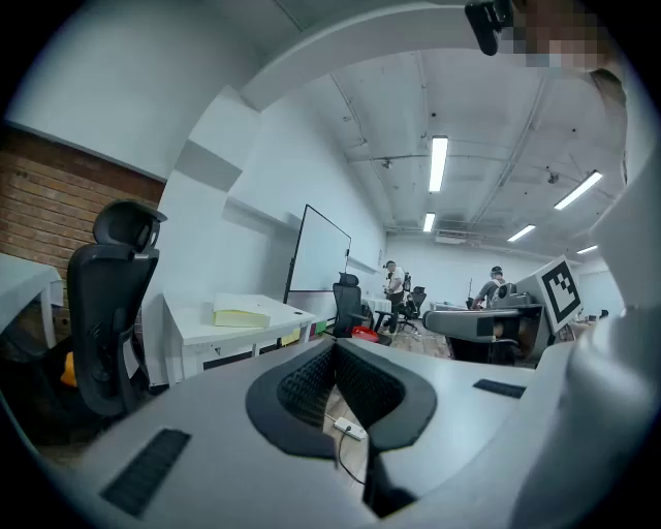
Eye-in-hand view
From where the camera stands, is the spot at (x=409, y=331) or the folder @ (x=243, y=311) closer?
The folder @ (x=243, y=311) is closer.
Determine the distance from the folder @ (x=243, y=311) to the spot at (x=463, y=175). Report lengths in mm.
That's roughly 3852 mm.
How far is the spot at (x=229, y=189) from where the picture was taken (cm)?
91.9 cm.
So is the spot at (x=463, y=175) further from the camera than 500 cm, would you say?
No
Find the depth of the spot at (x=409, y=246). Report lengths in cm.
I'd estimate 499.4 cm.
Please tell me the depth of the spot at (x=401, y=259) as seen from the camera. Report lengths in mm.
Estimated at 5016 mm.
